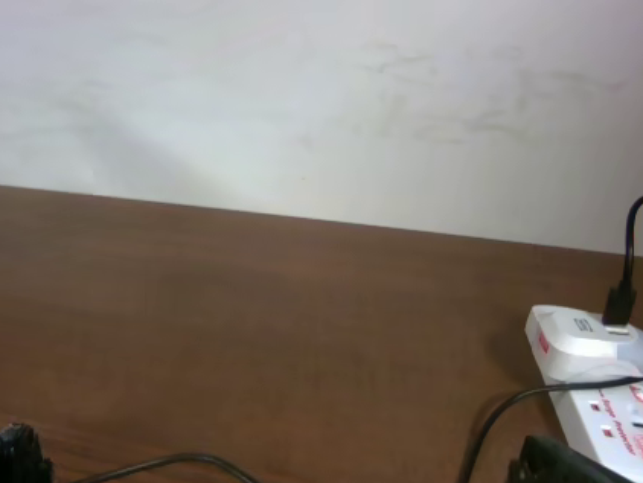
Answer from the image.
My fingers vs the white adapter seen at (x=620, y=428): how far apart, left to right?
206 millimeters to the right
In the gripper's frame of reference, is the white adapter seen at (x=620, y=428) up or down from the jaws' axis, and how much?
141 millimeters down
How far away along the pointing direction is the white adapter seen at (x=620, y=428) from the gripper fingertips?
approximately 163 millimeters
